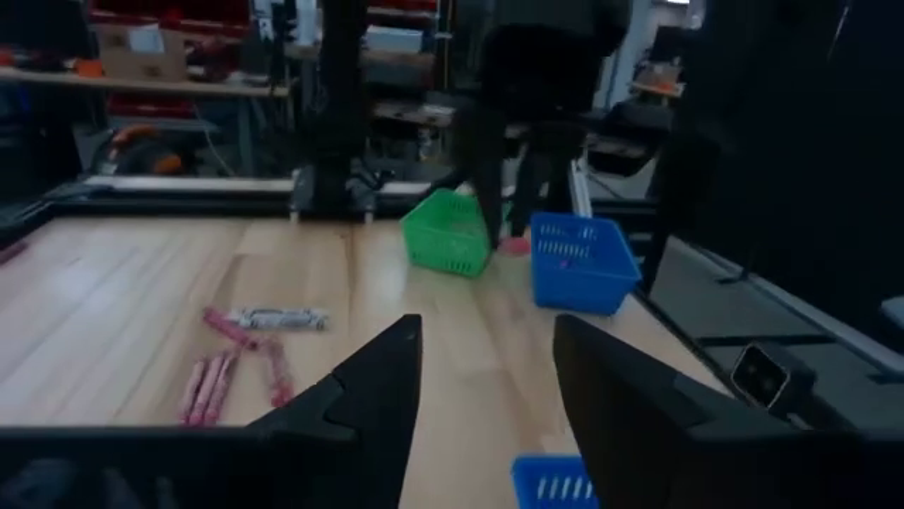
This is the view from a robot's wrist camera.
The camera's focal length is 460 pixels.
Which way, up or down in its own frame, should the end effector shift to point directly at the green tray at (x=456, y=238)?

To aim directly at the green tray at (x=456, y=238), the end effector must shift, in its own frame, down.

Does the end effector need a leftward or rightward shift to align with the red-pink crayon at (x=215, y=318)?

Hmm, left.

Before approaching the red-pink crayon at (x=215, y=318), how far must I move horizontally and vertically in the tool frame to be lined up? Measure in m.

The gripper should go 0.239 meters to the left and 0.147 meters down.

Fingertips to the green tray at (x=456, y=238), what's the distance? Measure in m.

0.430 meters.

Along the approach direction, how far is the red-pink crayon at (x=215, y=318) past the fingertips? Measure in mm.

291 millimeters or so.

